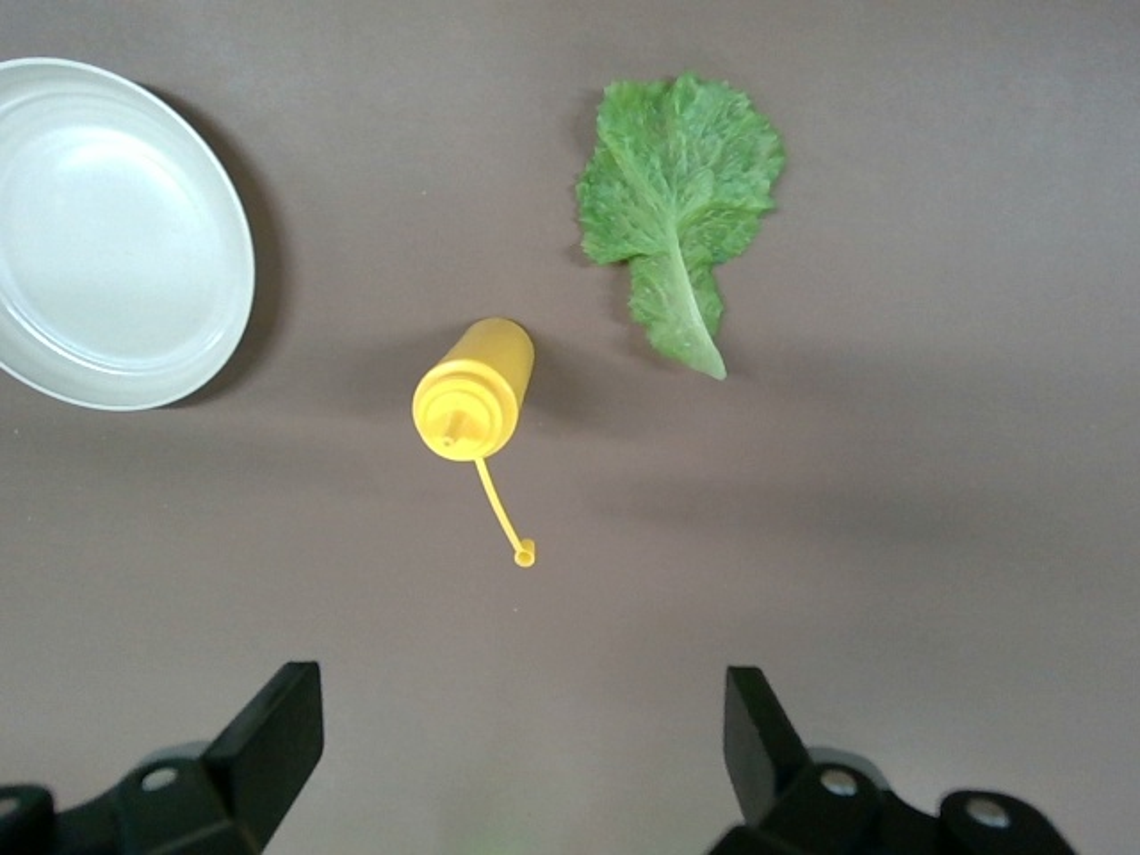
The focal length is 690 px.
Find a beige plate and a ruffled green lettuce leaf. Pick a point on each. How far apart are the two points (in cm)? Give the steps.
Beige plate: at (118, 232), depth ≈ 41.7 cm
Ruffled green lettuce leaf: at (681, 180), depth ≈ 39.1 cm
Gap in the image plane ≈ 34.0 cm
Depth gap = 41.7 - 39.1 = 2.6 cm
Distance = √(gap in the image plane² + depth gap²) = √(34.0² + 2.6²) = 34.1 cm
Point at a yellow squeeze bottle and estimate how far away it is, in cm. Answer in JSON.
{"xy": [472, 389], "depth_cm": 30.0}
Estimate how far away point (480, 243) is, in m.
0.422
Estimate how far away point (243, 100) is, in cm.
39.8
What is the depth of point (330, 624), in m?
0.511
